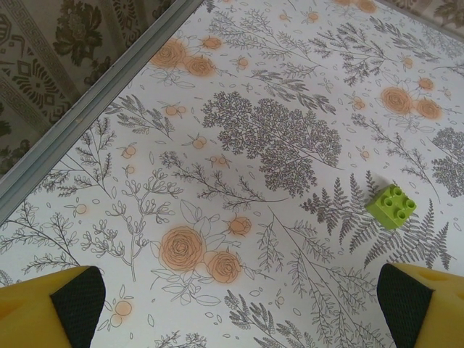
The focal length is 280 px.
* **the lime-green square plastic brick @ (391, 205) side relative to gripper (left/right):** right
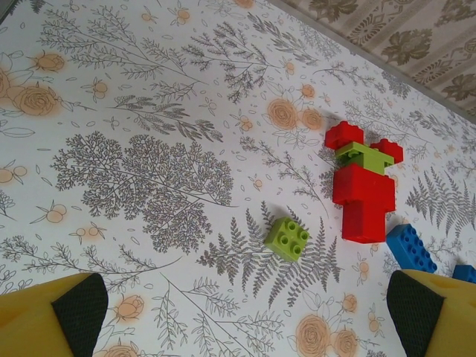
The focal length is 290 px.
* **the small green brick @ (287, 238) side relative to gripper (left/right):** right
